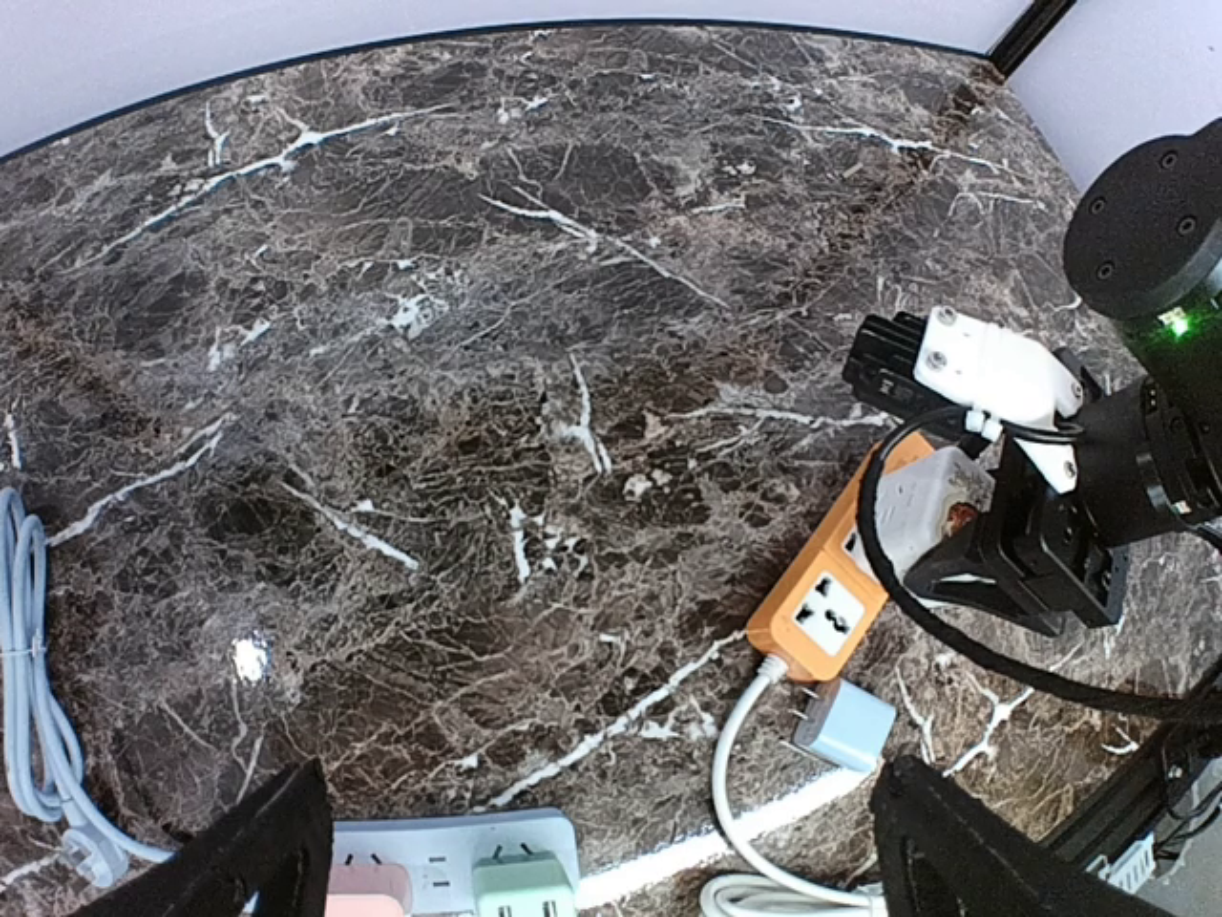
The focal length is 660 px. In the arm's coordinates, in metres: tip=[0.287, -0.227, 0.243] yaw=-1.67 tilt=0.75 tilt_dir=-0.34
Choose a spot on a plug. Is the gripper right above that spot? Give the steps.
Plug: at (516, 887)
Where the gripper would land: (506, 709)
Gap right in the image ≈ -0.002 m
Gap up in the image ≈ -0.072 m
Image right, in the arm's axes = (cos(yaw), sin(yaw)) = (cos(-1.67), sin(-1.67)) = (-0.099, -0.995)
Image up, in the arm's axes = (-sin(yaw), cos(yaw)) = (0.995, -0.099)
Move = gap right × image right + gap up × image up = -0.002 × (-0.099, -0.995) + (-0.072) × (0.995, -0.099) = (-0.071, 0.009) m
Goal = tip + move = (0.287, -0.227) + (-0.071, 0.009) = (0.216, -0.218) m
Length of the move = √((-0.071)² + 0.009²) = 0.072 m
Lined up (within 0.02 m)? 0.072 ≥ 0.02, so no
